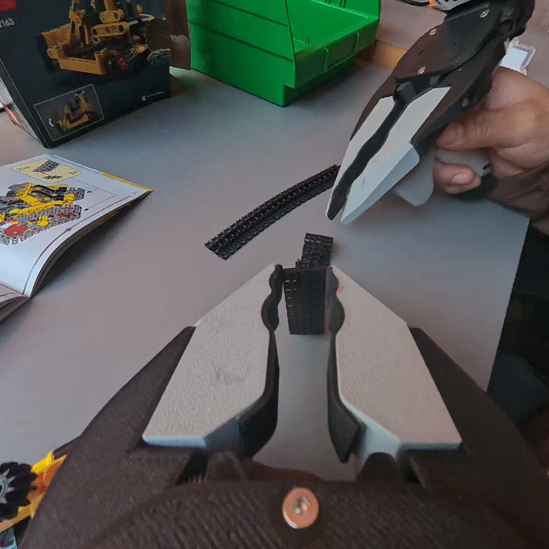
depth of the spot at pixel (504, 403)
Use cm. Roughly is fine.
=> 27
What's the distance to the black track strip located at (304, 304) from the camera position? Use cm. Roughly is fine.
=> 16
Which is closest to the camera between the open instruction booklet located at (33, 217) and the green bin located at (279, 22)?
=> open instruction booklet
